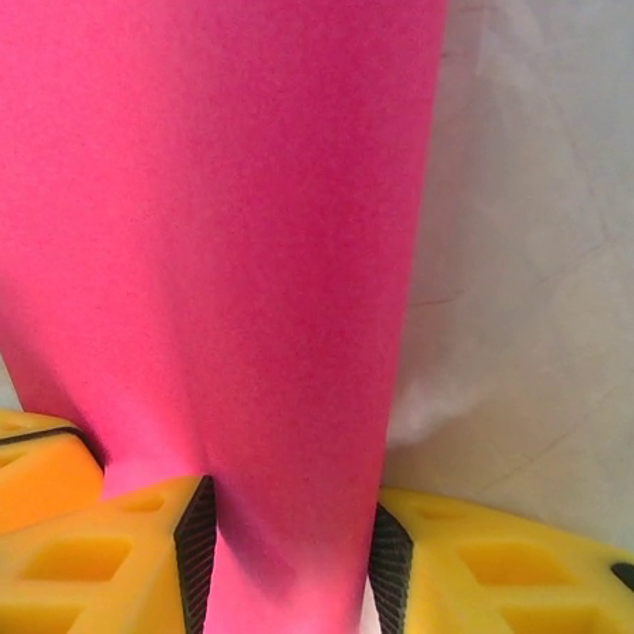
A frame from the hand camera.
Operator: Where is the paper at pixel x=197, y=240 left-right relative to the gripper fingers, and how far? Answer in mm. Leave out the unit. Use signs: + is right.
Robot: -13
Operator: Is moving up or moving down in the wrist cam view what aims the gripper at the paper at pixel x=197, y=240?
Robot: up
